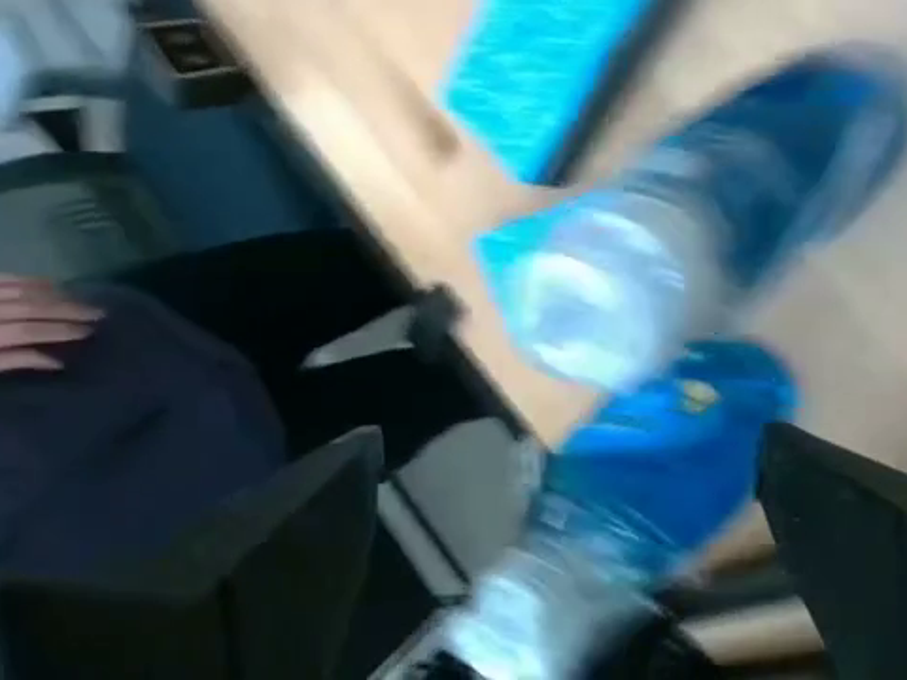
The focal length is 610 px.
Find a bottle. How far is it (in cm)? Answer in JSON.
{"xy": [660, 252], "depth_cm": 9.2}
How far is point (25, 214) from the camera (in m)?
1.06
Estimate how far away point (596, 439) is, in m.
0.21
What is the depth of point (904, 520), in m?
0.07
